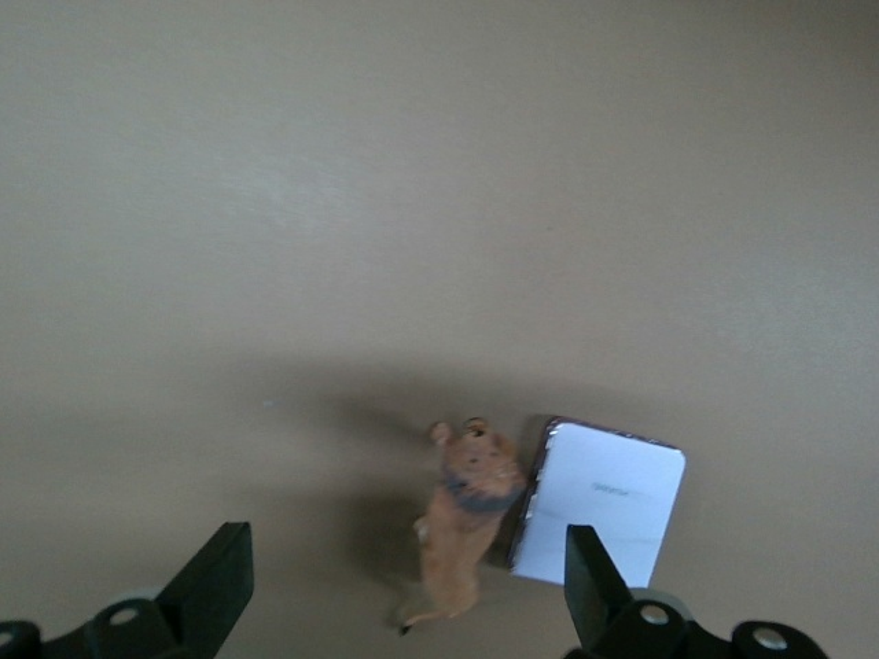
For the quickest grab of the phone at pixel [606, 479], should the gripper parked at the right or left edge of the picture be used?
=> right
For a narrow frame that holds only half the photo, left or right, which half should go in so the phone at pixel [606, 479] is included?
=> right
